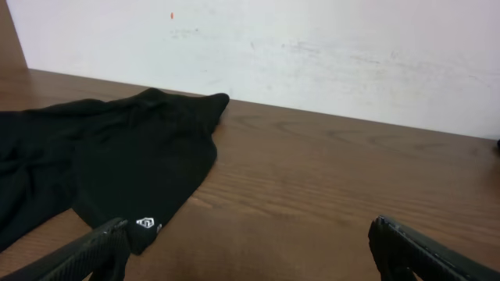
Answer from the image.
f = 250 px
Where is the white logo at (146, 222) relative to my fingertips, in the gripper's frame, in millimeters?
115 millimeters left, 129 millimeters down and 137 millimeters forward
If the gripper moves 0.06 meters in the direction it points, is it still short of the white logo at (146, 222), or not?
Yes
